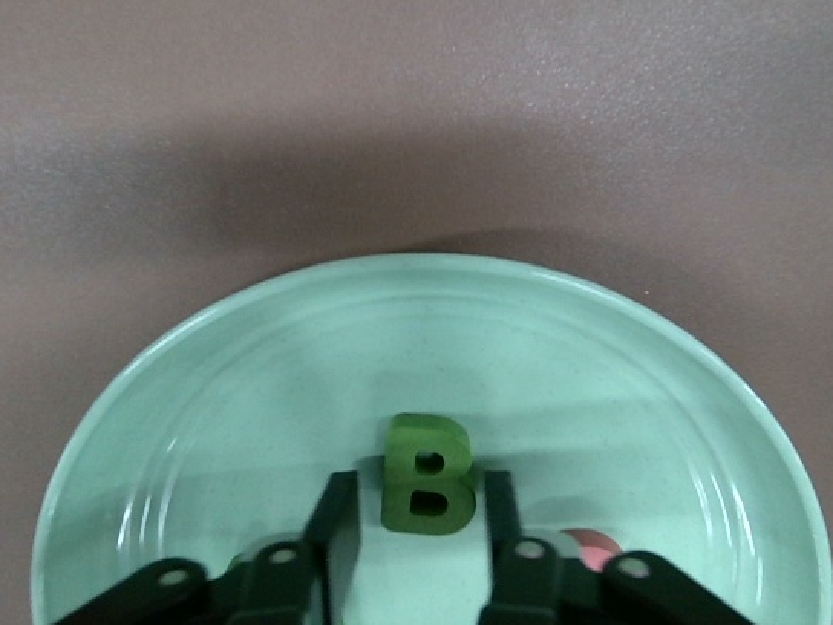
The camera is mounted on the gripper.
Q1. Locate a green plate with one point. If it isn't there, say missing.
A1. [210, 376]

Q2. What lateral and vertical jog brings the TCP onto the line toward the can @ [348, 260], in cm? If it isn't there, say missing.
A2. missing

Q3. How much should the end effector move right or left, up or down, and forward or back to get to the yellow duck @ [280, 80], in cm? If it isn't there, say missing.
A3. missing

